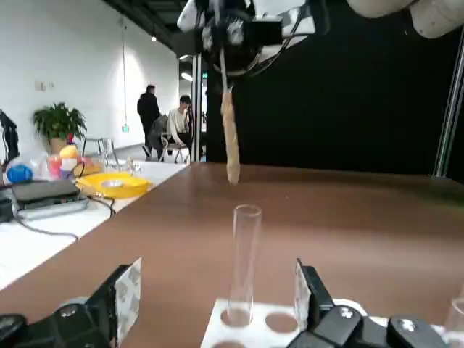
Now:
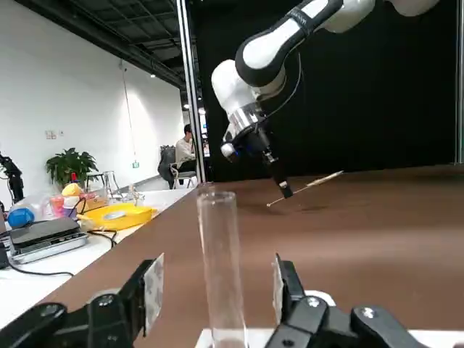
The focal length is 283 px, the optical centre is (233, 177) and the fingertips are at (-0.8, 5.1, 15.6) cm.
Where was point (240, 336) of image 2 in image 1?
[247, 307]
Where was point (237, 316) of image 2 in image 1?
[247, 292]
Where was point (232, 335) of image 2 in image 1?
[241, 305]
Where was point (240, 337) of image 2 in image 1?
[247, 308]
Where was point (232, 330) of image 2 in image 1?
[243, 302]
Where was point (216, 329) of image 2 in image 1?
[231, 299]
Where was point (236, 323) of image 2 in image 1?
[246, 298]
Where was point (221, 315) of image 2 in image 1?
[237, 289]
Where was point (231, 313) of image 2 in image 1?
[244, 289]
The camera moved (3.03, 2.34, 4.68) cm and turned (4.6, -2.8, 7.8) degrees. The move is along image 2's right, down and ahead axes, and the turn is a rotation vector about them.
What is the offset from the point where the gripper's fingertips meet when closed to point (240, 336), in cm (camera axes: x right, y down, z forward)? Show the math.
Match in image 1: (247, 307)
Lens distortion: small
Corrected for the turn = (247, 307) rotated by (-4.6, 2.8, -7.8) degrees = (282, 332)
Disparity in x = 282 - 240 = 42 px
Pixels from centre = 282 - 233 = 49 px
Depth = (focal length · move right - pixels from centre · move ahead) / disparity = (283 · 3.03 - 49 · 4.68) / 42 = (857.49 - 229.32) / 42 = 628.17 / 42 = 15.0 cm
Right of the camera = (x - centre x) · depth / focal length = (240 - 233) · 15.0 / 283 = 0.4 cm
Down from the camera = (y - centre y) · depth / focal length = (336 - 177) · 15.0 / 283 = 8.4 cm
From the fingertips = (right, down, depth) - fingertips = (0.4, 8.4, 15.0) - (-0.8, 5.1, 15.6) = (1.2, 3.3, -0.6) cm
If I closed now, would that point be between the fingertips? no
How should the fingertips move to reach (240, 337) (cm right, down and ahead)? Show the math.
Match in image 1: (247, 308)
Lens distortion: small
Corrected for the turn = (247, 308) rotated by (-4.6, 2.8, -7.8) degrees = (282, 333)
Disparity in x = 282 - 240 = 42 px
Pixels from centre = 282 - 233 = 49 px
Depth = (focal length · move right - pixels from centre · move ahead) / disparity = (283 · 3.03 - 49 · 4.68) / 42 = (857.49 - 229.32) / 42 = 628.17 / 42 = 15.0 cm
Right of the camera = (x - centre x) · depth / focal length = (240 - 233) · 15.0 / 283 = 0.4 cm
Down from the camera = (y - centre y) · depth / focal length = (337 - 177) · 15.0 / 283 = 8.5 cm
From the fingertips = (right, down, depth) - fingertips = (0.4, 8.5, 15.0) - (-0.8, 5.1, 15.6) = (1.2, 3.4, -0.6) cm
If I closed now, would that point be between the fingertips? no
